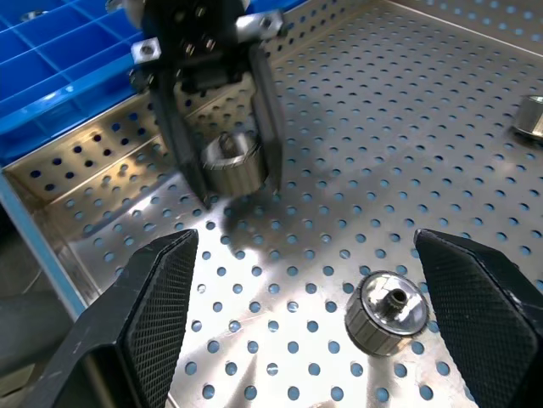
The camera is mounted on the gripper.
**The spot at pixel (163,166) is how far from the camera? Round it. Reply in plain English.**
25 centimetres or so.

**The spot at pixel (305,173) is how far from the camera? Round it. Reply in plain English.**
24 centimetres or so.

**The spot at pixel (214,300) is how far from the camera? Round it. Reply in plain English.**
19 centimetres or so.

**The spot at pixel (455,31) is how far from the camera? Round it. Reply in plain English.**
32 centimetres or so.

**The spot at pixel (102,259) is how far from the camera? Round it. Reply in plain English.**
21 centimetres or so.

